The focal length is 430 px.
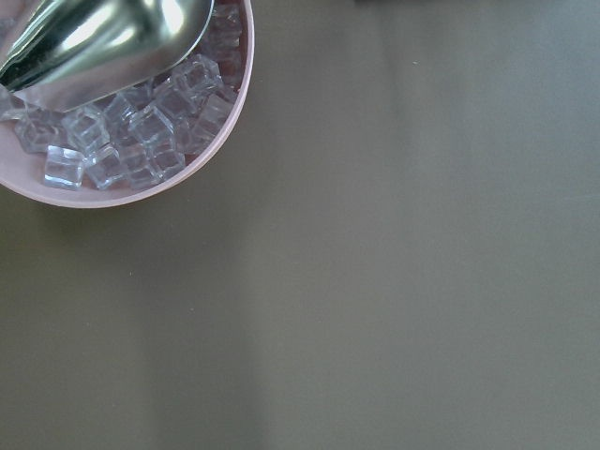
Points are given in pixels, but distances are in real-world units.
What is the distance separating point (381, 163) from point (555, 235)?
0.15 m

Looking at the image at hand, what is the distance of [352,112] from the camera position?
355mm

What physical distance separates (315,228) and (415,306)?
0.339 feet

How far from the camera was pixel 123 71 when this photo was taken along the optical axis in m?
0.28

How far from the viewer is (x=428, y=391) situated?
0.35 metres

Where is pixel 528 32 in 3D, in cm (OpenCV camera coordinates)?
(18.6, -15.7, 35.3)

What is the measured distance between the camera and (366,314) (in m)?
0.35

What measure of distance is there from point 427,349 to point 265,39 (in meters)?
0.29

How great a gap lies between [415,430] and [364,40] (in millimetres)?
321

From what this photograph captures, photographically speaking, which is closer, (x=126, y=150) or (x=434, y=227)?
(x=126, y=150)

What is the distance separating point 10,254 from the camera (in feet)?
1.18

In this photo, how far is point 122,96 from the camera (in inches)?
11.51

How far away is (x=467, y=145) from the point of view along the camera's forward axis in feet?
1.16

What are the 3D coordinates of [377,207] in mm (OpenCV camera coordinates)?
(62, -13, 354)

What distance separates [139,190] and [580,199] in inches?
13.48

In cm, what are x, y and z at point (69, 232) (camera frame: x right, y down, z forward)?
(-19.1, 0.7, 35.8)

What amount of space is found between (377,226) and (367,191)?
0.097ft

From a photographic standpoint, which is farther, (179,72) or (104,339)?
(104,339)

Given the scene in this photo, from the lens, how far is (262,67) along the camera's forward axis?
0.36 meters

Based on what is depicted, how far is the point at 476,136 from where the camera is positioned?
35.3cm
